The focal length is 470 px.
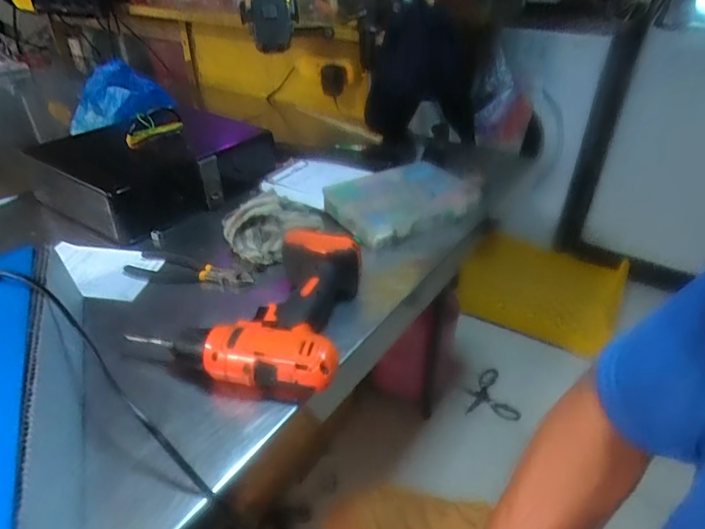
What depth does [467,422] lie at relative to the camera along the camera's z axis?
1.287 metres

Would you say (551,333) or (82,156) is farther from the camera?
(551,333)

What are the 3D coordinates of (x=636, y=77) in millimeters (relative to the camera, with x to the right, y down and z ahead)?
(962, -633, 1603)

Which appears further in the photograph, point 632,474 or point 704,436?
point 632,474

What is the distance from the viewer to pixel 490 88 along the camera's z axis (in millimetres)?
1252

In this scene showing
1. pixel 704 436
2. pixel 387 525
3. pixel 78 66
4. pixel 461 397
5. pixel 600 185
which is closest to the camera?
pixel 704 436

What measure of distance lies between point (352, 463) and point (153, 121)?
90.5cm

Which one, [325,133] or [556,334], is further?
[556,334]

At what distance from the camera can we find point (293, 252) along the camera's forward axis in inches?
20.11

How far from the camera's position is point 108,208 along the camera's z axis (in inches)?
22.99

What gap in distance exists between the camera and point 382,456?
1.225 metres

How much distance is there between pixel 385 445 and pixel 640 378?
100.2 centimetres

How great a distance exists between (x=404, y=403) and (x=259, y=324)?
36.42 inches

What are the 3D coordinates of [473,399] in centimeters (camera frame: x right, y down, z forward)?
(33.9, 37.9, 132.4)

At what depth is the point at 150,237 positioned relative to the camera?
624 mm

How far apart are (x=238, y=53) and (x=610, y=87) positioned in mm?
1204

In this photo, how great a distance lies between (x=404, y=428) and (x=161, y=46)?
1195 mm

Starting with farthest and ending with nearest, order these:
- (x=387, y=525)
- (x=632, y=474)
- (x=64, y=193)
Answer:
1. (x=64, y=193)
2. (x=387, y=525)
3. (x=632, y=474)

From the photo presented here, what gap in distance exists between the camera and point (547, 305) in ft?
5.525

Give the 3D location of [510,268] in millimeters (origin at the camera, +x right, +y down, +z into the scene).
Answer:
(558, 15, 1666)

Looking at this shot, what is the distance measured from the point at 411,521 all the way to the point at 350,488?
0.656 meters

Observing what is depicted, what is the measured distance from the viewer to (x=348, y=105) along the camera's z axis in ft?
3.370

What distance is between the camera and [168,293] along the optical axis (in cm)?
54.8
